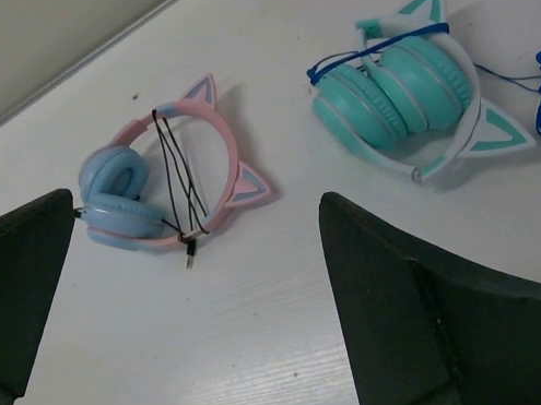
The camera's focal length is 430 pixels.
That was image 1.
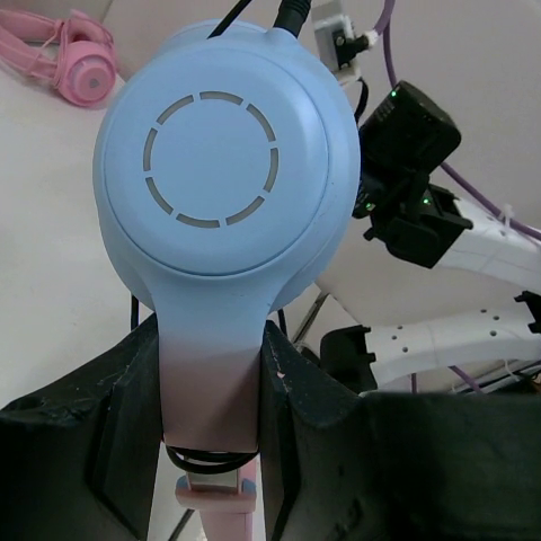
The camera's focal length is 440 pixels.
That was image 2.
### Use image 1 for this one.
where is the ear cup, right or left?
right

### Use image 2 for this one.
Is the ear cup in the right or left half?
left

